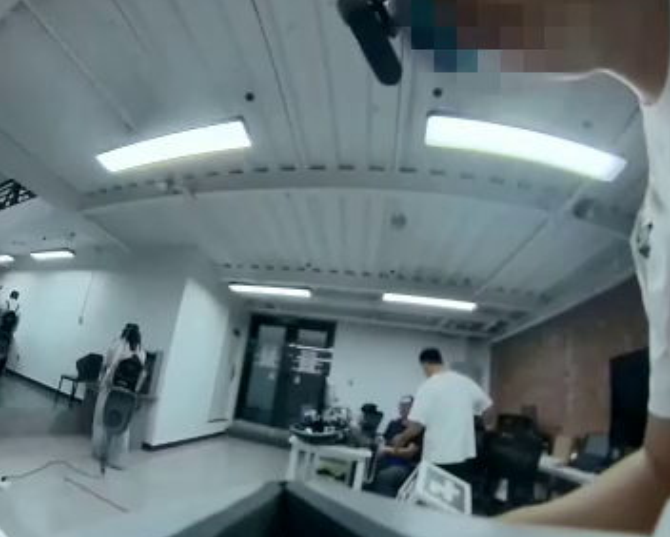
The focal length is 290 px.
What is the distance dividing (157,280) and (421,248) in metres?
3.739

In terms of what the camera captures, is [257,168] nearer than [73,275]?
Yes

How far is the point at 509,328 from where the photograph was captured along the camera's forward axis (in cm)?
502.7

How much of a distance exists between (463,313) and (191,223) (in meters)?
4.620

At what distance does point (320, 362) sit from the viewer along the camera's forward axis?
4.925 metres

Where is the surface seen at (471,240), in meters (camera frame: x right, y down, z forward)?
(1.596, -0.363, 3.448)

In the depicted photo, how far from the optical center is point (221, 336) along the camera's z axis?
4707 millimetres

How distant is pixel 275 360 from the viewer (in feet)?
16.069

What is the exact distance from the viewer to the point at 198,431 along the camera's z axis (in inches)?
150.30

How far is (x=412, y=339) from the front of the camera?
17.341 ft

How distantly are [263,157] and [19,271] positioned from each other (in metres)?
6.027

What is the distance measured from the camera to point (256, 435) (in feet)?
14.706

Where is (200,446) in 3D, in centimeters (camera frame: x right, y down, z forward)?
(-208.3, 280.8, 362.2)

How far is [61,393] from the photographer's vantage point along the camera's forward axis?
298.0 centimetres

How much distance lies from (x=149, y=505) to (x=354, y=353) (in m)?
4.121

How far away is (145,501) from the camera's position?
149.5cm

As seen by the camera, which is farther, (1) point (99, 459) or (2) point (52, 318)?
(2) point (52, 318)

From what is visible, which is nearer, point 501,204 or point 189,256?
point 501,204

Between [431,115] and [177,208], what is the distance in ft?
9.504

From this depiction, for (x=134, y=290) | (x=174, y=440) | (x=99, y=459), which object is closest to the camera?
(x=99, y=459)

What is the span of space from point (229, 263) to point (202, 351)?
5.031 ft

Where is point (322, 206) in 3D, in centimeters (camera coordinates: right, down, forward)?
(-12.2, -66.5, 317.1)

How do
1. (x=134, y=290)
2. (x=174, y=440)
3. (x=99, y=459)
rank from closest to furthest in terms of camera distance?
(x=99, y=459), (x=174, y=440), (x=134, y=290)
